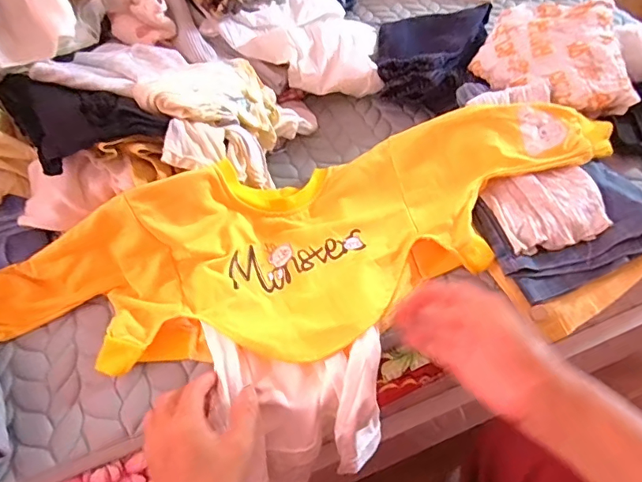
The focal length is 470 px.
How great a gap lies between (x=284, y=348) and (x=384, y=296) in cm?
10.7

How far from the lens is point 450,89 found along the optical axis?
640 mm

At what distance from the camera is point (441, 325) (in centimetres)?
40.6

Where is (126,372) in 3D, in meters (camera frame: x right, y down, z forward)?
(-0.183, 0.124, 0.447)

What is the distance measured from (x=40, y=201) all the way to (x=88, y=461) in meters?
0.262

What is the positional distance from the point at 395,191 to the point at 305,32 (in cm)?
30.6

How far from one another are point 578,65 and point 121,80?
1.803ft

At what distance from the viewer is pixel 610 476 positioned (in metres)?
0.319

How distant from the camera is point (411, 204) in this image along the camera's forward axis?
0.537 m

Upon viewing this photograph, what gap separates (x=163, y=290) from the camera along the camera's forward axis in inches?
19.41

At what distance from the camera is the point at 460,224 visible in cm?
48.6

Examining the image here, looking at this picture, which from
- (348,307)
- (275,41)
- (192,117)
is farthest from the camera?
(275,41)

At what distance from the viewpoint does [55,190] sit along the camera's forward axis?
1.605 ft

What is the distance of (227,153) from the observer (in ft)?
1.726

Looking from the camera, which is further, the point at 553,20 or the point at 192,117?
the point at 553,20

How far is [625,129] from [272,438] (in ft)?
1.974

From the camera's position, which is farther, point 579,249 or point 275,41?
point 275,41

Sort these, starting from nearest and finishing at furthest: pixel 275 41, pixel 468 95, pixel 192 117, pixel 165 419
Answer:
pixel 165 419
pixel 192 117
pixel 468 95
pixel 275 41

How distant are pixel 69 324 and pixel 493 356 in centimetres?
42.3

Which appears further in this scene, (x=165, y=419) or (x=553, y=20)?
(x=553, y=20)

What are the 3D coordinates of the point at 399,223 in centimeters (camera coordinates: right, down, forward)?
(8.8, -2.0, 51.6)

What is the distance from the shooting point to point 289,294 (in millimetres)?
485

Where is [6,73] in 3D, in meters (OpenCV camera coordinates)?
(-0.351, -0.187, 0.532)
